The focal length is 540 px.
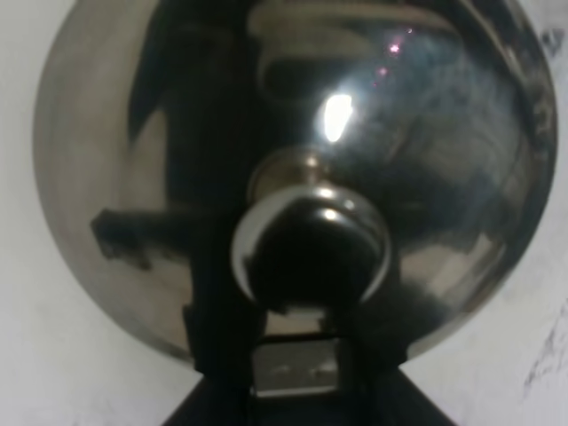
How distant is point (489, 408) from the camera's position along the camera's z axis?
8.66 inches

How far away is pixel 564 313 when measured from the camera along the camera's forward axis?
209 millimetres

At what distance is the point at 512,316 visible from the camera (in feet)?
0.702

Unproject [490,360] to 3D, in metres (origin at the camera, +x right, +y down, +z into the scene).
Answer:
(0.083, 0.060, 0.219)

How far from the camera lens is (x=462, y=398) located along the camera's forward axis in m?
0.222

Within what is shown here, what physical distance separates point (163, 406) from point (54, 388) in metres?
0.060

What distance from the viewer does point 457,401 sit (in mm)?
223

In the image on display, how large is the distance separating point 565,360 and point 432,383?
51 mm

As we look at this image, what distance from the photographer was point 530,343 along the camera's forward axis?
214mm

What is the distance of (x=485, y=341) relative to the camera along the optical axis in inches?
8.58

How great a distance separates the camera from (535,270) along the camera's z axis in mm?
209

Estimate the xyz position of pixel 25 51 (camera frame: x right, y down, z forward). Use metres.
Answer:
(-0.121, -0.075, 0.257)

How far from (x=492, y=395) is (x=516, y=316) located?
3.4 centimetres

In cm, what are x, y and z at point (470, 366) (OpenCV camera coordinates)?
(7.6, 6.3, 22.1)

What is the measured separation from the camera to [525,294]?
0.212m
